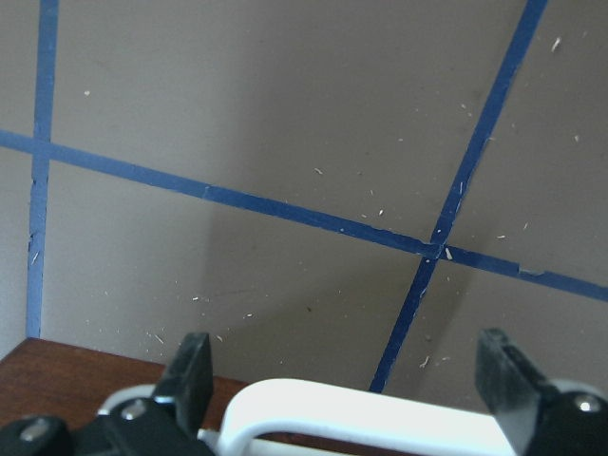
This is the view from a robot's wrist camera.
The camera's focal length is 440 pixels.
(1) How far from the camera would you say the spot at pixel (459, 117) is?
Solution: approximately 9.5 in
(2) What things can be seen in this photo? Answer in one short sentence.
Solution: There is a grey surface with blue lines and small pale scraps, a white curved bar, a dark brown surface and black gripper fingers.
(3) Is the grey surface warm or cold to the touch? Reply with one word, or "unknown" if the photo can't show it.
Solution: Unknown
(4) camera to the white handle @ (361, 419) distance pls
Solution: approximately 6.3 in
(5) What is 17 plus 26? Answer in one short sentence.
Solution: 17 plus 26 is 43.
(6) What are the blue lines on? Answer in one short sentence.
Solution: The blue lines are on a flat grey surface.
